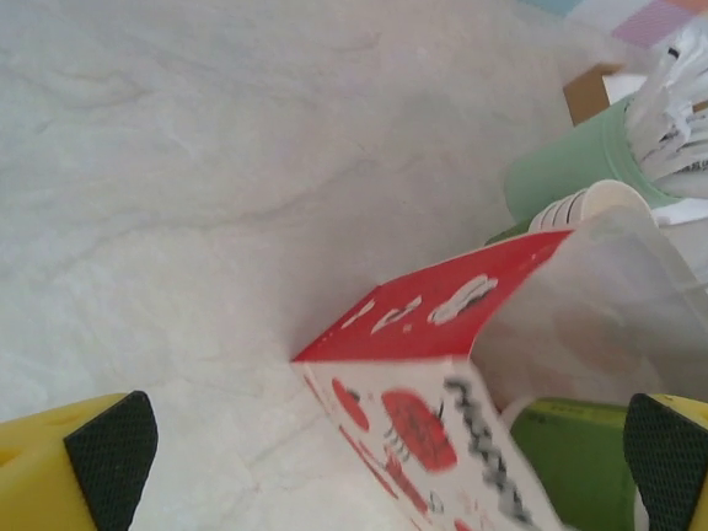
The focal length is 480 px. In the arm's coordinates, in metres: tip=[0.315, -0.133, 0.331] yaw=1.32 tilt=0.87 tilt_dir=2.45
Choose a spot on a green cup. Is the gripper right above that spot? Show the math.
Green cup: at (578, 459)
Where the gripper would land: (202, 399)
Gap right in the picture ~ 0.149 m
Gap up in the picture ~ -0.027 m
Picture right, in the arm's axes = (cos(yaw), sin(yaw)) = (cos(1.32), sin(1.32)) = (0.248, 0.969)
Picture up, in the arm's axes = (-sin(yaw), cos(yaw)) = (-0.969, 0.248)
Move = gap right * picture right + gap up * picture up = 0.149 * (0.248, 0.969) + (-0.027) * (-0.969, 0.248) = (0.063, 0.138) m
Target = tip + move = (0.315, -0.133) + (0.063, 0.138) = (0.378, 0.005) m
Length of the move = sqrt(0.063**2 + 0.138**2) = 0.152 m
Lined up (within 0.02 m)? 0.152 >= 0.02, so no
